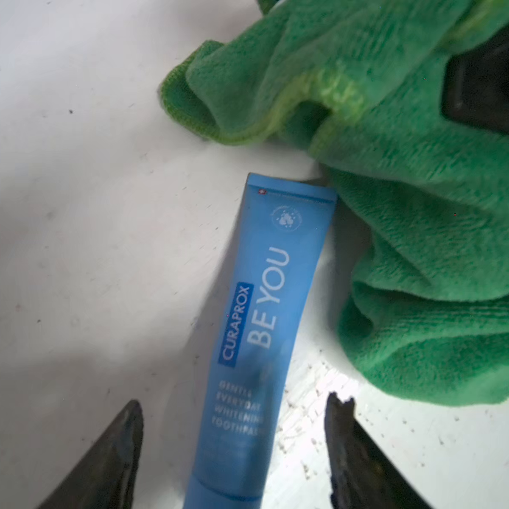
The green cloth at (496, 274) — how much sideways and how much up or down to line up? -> 72 millimeters right, 48 millimeters up
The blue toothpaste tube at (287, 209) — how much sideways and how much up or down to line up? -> 27 millimeters right, 43 millimeters up
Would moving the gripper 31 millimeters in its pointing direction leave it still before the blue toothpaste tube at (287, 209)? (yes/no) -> Yes
